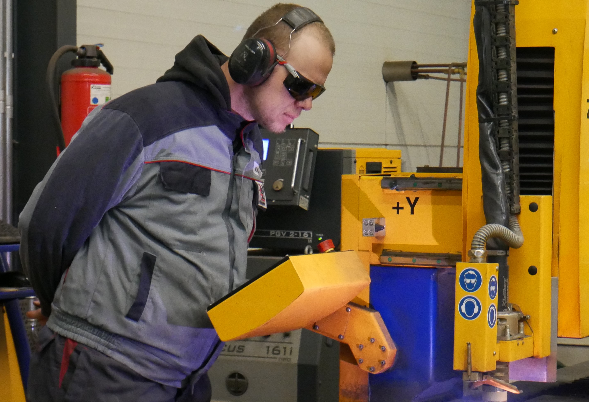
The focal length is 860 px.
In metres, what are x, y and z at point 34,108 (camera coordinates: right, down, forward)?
(-1.23, -0.44, 4.11)

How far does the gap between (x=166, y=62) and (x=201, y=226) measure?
3.33 metres

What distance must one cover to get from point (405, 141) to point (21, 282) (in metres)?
4.44

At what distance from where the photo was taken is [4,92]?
4128 mm

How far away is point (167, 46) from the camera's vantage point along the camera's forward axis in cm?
507

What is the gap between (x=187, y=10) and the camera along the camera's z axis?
5.20 m

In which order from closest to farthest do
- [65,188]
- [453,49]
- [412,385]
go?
[65,188] → [412,385] → [453,49]

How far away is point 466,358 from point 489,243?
31cm

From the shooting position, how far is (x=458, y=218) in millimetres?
2554

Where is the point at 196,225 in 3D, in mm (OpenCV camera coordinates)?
(-212, 53, 1870)

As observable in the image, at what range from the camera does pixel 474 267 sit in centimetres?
201

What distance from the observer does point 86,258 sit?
1863mm

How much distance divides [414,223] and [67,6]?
236cm

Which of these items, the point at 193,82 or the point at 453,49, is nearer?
the point at 193,82

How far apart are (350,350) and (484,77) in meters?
0.91

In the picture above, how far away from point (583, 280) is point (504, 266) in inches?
9.9

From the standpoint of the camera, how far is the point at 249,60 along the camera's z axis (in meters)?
1.86

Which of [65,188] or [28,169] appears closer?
[65,188]

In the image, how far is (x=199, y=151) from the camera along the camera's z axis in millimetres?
1877

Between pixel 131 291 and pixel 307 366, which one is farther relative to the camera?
pixel 307 366

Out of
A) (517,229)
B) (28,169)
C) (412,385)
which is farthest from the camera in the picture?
(28,169)

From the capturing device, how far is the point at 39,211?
1792mm

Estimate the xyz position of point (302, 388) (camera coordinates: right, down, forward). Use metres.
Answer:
(0.03, 0.62, 2.83)
